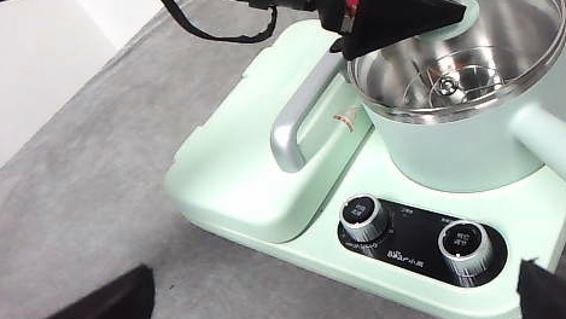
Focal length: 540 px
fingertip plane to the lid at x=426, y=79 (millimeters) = 303
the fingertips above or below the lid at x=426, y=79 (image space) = below
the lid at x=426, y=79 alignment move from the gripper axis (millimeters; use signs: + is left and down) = -69, 27
